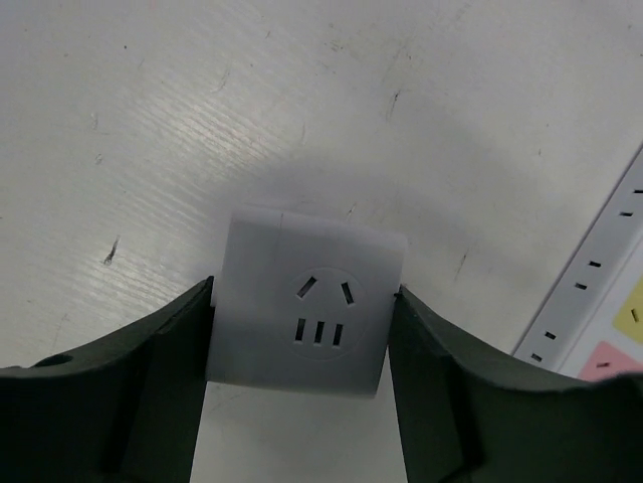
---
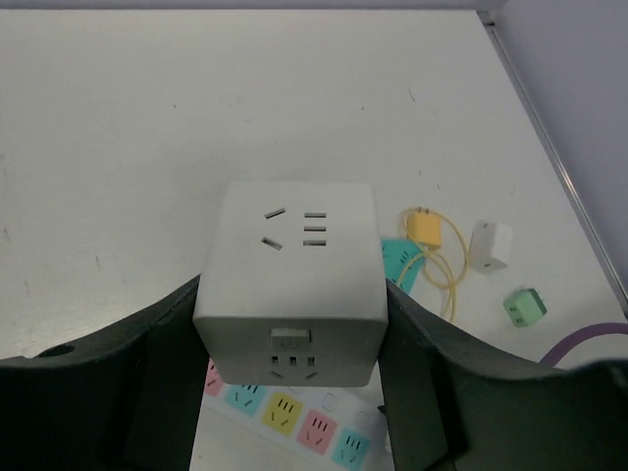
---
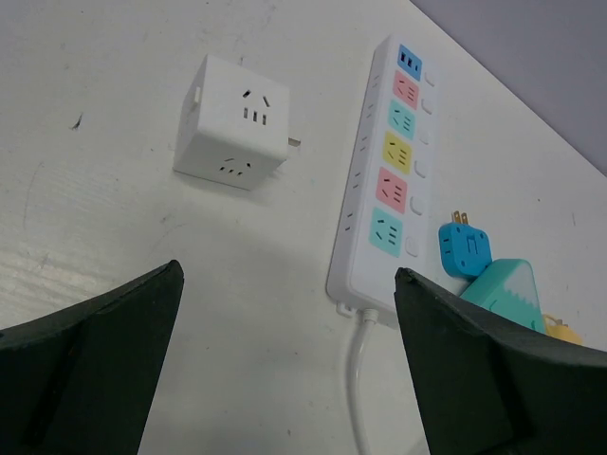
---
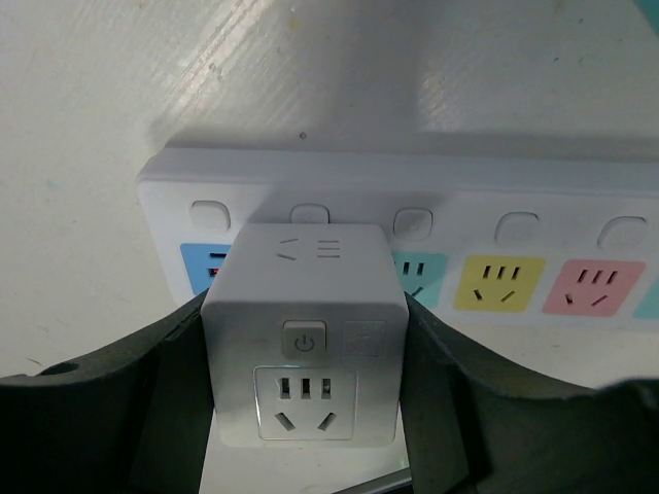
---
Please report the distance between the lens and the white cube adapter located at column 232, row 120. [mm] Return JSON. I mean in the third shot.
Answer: {"result_mm": 223}
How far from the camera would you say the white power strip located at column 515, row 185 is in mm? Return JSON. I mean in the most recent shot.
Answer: {"result_mm": 151}
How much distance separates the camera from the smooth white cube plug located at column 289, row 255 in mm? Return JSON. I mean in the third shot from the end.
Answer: {"result_mm": 122}
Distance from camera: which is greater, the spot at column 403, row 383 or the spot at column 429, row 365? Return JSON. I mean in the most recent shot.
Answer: {"result": "spot at column 403, row 383"}
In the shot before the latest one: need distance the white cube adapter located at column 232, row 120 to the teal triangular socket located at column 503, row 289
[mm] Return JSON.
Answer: {"result_mm": 291}
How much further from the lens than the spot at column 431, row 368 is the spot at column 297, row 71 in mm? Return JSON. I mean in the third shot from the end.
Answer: {"result_mm": 483}
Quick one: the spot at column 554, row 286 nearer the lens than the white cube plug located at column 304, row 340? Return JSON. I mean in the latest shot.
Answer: {"result": false}
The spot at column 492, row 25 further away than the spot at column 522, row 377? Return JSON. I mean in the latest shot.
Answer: {"result": true}
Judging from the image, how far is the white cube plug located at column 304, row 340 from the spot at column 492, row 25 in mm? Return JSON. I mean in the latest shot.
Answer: {"result_mm": 127}
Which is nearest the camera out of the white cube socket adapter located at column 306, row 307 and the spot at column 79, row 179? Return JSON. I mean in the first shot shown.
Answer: {"result": "white cube socket adapter located at column 306, row 307"}
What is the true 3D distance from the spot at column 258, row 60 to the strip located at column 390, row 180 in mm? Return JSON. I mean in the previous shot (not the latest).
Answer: {"result_mm": 158}
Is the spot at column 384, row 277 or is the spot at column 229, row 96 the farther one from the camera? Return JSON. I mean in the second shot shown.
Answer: {"result": "spot at column 229, row 96"}
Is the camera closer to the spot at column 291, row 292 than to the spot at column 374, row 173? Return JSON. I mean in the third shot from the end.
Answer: {"result": true}
